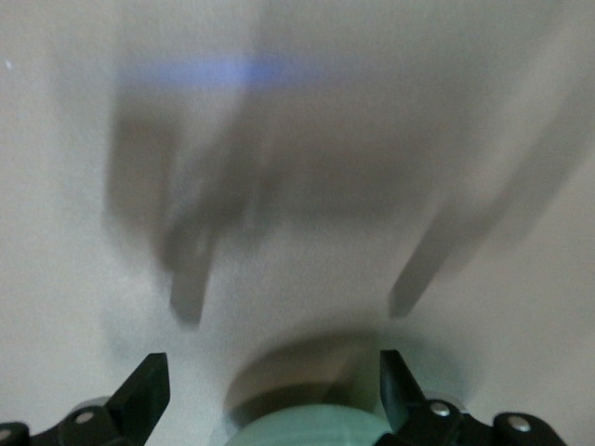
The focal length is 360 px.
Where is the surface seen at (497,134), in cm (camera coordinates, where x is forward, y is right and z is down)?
(11.9, 6.6, -3.0)

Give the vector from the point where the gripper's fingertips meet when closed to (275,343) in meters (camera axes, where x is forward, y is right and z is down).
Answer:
(0.004, 0.000, -0.004)

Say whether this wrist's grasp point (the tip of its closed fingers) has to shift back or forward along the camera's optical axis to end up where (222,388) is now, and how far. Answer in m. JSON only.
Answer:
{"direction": "forward", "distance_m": 0.021}

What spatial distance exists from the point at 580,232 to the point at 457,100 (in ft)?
0.268

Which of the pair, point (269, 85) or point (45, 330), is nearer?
point (269, 85)

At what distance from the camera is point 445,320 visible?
0.545 ft

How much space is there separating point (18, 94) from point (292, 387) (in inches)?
6.61

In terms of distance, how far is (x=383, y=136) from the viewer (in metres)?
0.118

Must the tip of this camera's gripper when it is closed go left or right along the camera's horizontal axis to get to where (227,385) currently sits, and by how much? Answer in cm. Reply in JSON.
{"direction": "left", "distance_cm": 2.6}

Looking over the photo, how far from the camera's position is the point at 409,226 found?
13.7 cm

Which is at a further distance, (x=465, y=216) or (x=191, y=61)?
(x=465, y=216)

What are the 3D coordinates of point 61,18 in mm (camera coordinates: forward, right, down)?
(95, -64, -55)

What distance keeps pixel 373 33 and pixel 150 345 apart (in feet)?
0.509

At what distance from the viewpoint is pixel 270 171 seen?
0.122 m

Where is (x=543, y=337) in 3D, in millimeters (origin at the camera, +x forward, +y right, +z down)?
(177, 121, 56)

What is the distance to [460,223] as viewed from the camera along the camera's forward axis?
13.8 cm

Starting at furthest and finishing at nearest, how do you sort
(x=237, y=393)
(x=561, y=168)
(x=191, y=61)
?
1. (x=237, y=393)
2. (x=561, y=168)
3. (x=191, y=61)

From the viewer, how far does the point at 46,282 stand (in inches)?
5.61

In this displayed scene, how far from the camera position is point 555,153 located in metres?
0.124

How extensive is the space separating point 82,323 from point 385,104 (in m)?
0.152

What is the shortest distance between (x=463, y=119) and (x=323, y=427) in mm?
139

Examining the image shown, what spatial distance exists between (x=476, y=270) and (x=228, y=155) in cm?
11.2

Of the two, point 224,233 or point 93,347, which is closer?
point 224,233

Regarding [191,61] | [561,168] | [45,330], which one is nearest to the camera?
[191,61]

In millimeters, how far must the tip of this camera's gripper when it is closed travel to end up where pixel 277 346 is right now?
6

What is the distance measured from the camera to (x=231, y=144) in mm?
116

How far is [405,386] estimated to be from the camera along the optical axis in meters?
0.118
